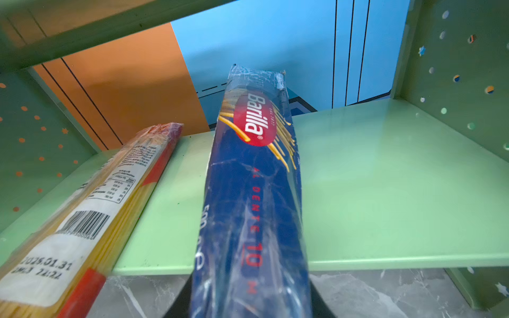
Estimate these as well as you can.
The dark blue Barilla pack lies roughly 3.8 cm from the fingertips.
